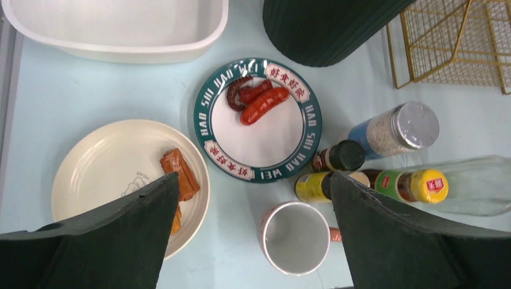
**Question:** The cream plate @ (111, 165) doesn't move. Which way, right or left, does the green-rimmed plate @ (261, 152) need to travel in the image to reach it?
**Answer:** Left.

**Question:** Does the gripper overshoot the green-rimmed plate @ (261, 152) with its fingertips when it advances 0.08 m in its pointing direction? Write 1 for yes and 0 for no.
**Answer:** 0

